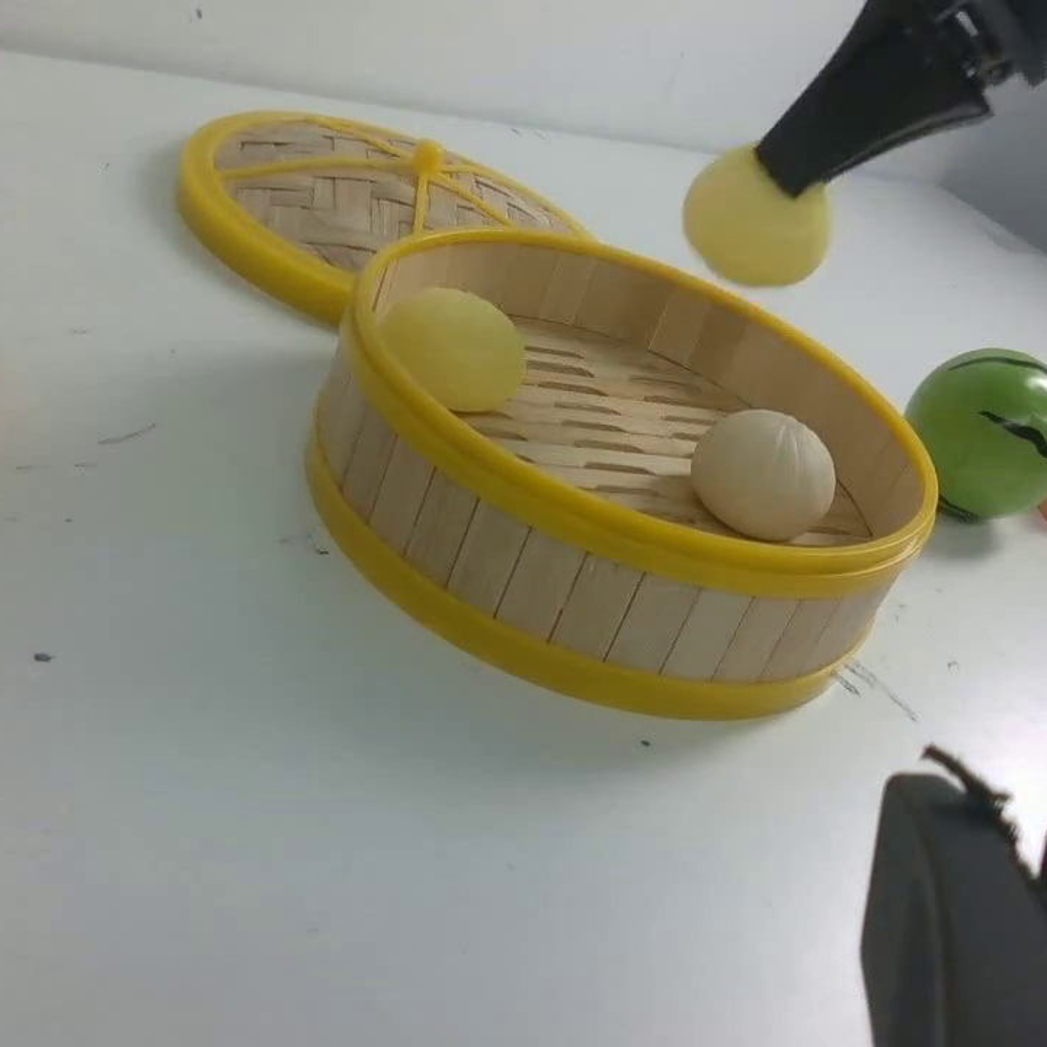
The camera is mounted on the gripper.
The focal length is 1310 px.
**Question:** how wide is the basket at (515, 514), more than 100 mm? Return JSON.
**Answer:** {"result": true}

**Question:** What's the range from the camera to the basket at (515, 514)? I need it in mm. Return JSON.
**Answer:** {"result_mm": 392}

